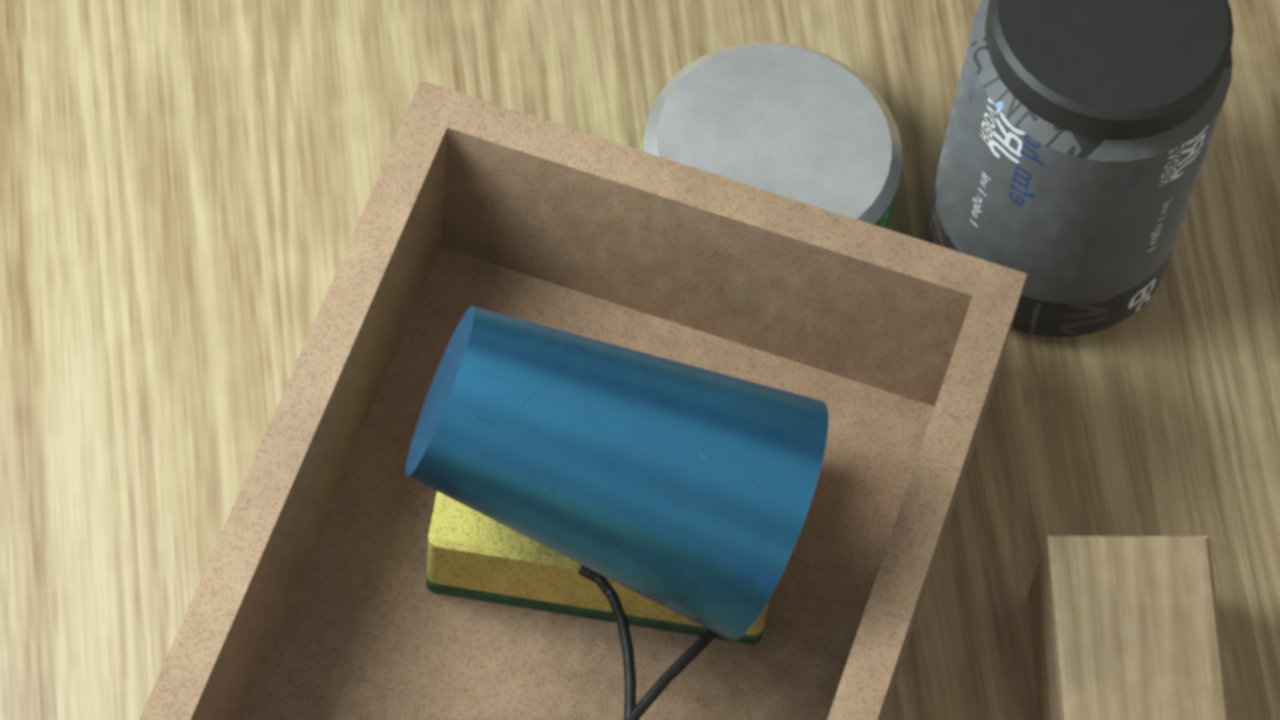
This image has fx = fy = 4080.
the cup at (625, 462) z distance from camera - 1.2 m
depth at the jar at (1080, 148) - 1.2 m
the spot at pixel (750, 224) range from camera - 1.3 m
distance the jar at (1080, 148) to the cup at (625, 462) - 0.2 m
